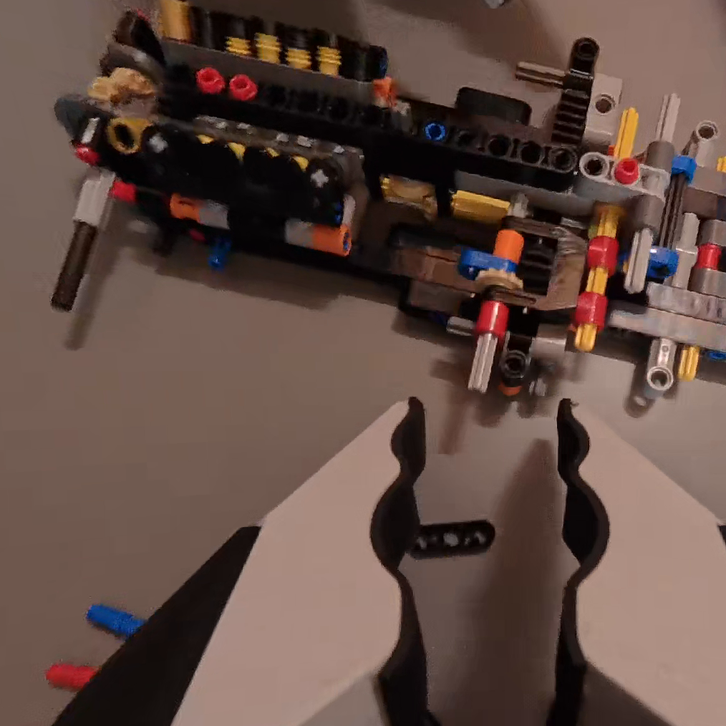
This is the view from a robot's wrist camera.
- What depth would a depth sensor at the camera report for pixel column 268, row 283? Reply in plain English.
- Roughly 188 mm from the viewpoint.
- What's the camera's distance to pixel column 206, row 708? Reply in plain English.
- Close to 65 mm.
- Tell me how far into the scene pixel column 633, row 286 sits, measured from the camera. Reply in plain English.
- Maybe 138 mm.
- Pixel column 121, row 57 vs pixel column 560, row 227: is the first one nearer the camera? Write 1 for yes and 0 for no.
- 0
